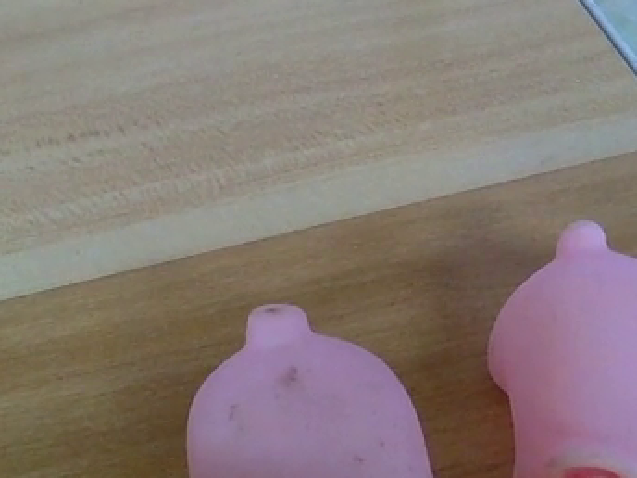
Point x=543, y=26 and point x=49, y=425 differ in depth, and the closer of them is point x=49, y=425.
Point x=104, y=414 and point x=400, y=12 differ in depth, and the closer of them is point x=104, y=414.
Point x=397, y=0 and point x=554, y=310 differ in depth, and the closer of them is point x=554, y=310.
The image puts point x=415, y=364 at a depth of 0.117 m.
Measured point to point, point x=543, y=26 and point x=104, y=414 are 0.123 m apart.
